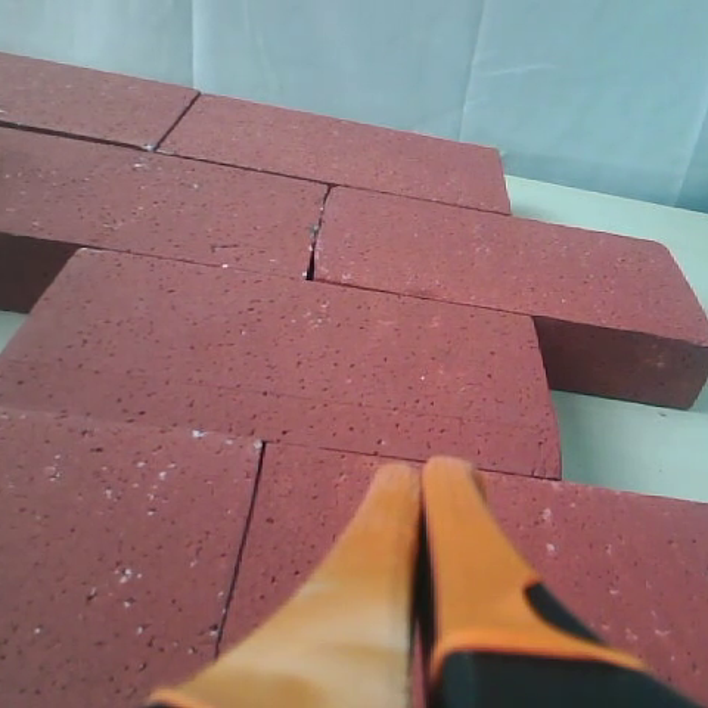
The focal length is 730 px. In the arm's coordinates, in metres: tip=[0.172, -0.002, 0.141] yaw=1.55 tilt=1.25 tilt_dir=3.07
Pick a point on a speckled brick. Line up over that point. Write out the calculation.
Speckled brick: at (101, 530)
Spot straight below the gripper: below the image
Error right in the image ≈ -0.087 m
Error up in the image ≈ 0.072 m
Image right, in the arm's axes = (cos(yaw), sin(yaw)) = (cos(1.55), sin(1.55)) = (0.021, 1.000)
Image up, in the arm's axes = (-sin(yaw), cos(yaw)) = (-1.000, 0.021)
Move = error right × image right + error up × image up = -0.087 × (0.021, 1.000) + 0.072 × (-1.000, 0.021) = (-0.074, -0.085) m
Target = tip + move = (0.172, -0.002) + (-0.074, -0.085) = (0.098, -0.087) m
Distance to move = √((-0.074)² + (-0.085)²) = 0.113 m
Lined up before moving (within 0.02 m)? 0.113 ≥ 0.02, so no
